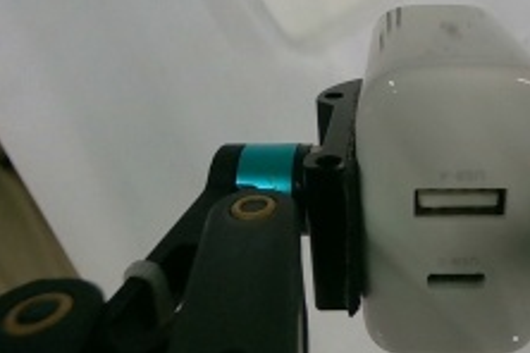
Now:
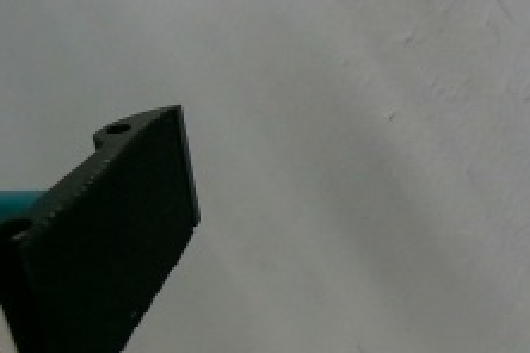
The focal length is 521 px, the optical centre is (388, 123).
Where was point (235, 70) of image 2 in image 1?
hidden
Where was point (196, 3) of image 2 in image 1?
[330, 86]
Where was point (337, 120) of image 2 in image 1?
hidden
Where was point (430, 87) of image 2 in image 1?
out of view
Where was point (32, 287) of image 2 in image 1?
on the gripper
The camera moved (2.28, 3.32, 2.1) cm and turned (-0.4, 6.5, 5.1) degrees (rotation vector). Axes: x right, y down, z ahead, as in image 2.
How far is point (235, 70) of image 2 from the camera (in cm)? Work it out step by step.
Same point in image 1: hidden, so can't triangulate
Depth by eye ≈ 20.7 cm
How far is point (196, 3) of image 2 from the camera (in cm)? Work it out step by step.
Same point in image 1: (330, 86)
Lens distortion: small
Without the rotation = (330, 86) rotated by (0.4, -6.5, -5.1) degrees = (266, 90)
Parallax in y = 90 - 3 = 87 px
Pixels from centre = 90 - 123 = -33 px
Depth = (focal length · move down - pixels from centre · move ahead) / parallax = (521 · 3.32 - (-33) · 2.1) / 87 = (1729.72 - (-69.3)) / 87 = 1799.02 / 87 = 20.7 cm
